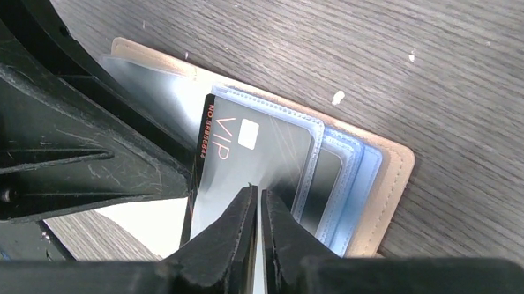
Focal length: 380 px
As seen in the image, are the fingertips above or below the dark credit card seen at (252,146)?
below
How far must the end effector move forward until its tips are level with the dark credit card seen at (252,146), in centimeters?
2cm
